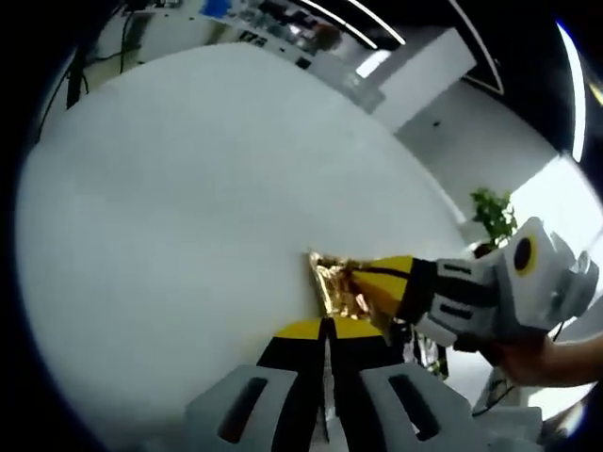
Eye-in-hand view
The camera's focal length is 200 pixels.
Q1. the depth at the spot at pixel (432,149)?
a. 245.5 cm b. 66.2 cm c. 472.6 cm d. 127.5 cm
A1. a

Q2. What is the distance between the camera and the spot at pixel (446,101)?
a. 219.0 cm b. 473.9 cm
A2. a

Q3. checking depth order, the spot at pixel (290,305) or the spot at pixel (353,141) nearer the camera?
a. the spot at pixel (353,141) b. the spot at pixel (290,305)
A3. b

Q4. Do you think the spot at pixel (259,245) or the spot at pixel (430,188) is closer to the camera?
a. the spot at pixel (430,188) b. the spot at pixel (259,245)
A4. b

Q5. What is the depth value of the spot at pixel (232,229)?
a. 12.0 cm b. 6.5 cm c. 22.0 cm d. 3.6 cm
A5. a

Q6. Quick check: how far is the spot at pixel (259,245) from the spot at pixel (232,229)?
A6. 2.1 cm

